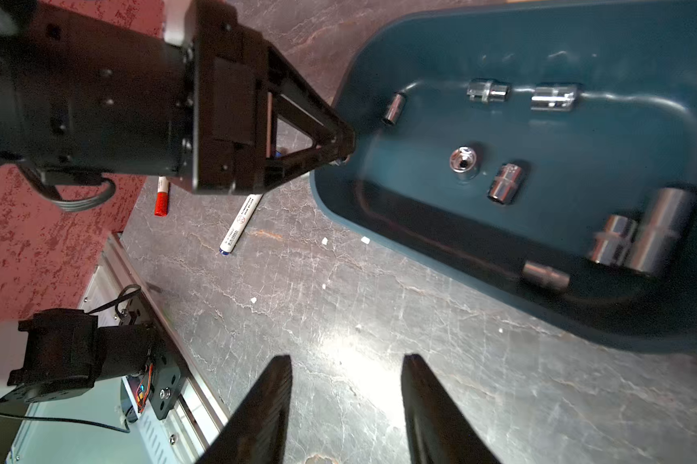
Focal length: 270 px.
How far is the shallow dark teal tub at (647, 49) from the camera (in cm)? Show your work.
Real size ≈ 17.4 cm
Opposite edges: (522, 3), (522, 310)
Apparent size = 310 - 3 = 307 px
Depth = focal length × real size / apparent size = 270 × 17.4 / 307 = 15.3 cm
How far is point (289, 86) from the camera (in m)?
0.148
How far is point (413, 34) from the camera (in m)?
0.227
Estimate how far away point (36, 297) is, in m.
0.545
